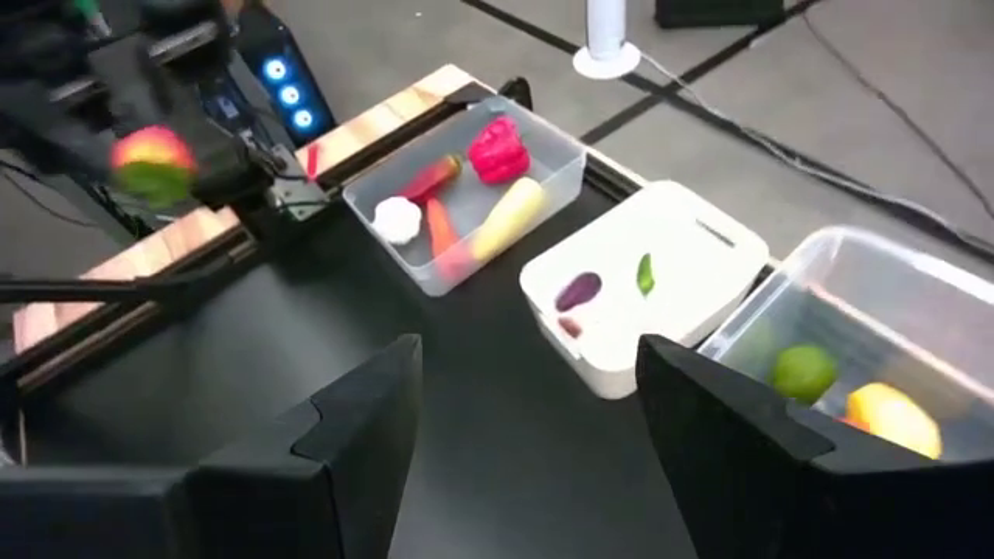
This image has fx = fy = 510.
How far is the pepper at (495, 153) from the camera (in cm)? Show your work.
Physical size ≈ 7.0 cm
Edge pixels: (473, 165), (521, 140)
Apparent size = √((521 - 473)² + (165 - 140)²) = 54 px
Depth = focal length × physical size / apparent size = 510 × 7.0 / 54 = 66.1 cm
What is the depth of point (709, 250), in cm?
50.3
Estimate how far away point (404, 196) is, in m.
0.664
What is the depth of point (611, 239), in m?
0.520
